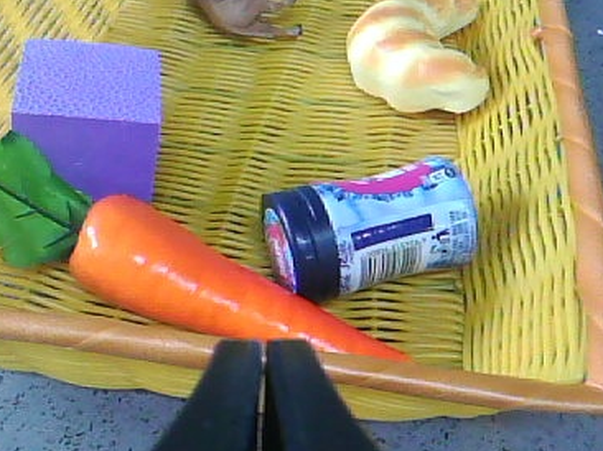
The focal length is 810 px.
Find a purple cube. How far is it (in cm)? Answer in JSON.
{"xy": [86, 106], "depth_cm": 33.6}
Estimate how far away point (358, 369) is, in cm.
23.9
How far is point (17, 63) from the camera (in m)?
0.408
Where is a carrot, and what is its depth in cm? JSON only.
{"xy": [140, 260], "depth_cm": 31.0}
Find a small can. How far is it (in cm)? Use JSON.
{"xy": [350, 236], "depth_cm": 31.5}
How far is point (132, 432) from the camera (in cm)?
30.8
